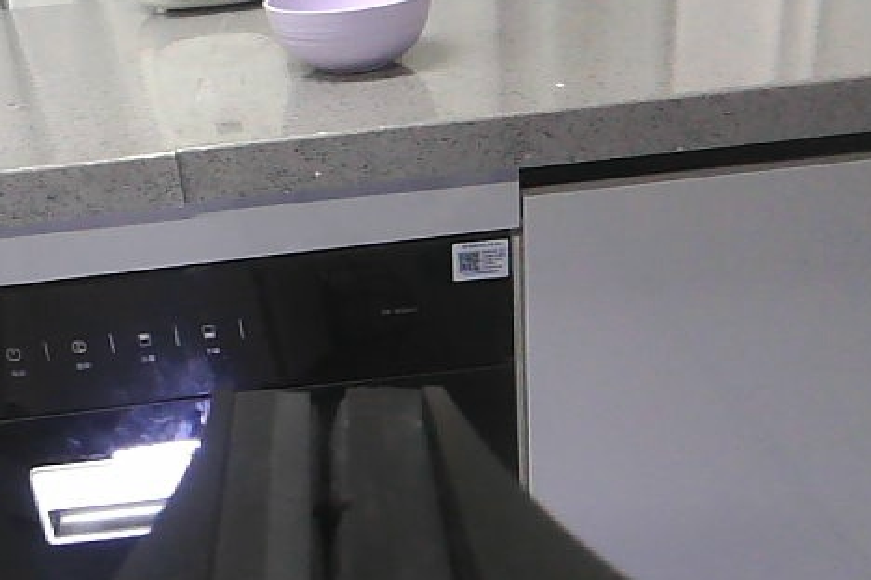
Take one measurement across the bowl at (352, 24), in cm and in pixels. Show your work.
Physical span ≈ 11.8 cm
Opposite edges: (270, 24), (425, 24)
Apparent span = 425 - 270 = 155 px
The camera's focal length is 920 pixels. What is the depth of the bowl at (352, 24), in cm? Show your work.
Depth = focal length × physical span / apparent span = 920 × 11.8 / 155 = 70.0 cm
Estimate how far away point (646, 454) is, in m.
0.72
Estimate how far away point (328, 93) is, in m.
0.69
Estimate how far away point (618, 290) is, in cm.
66.2
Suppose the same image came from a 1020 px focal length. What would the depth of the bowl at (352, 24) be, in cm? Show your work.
Depth = focal length × physical span / apparent span = 1020 × 11.8 / 155 = 77.7 cm
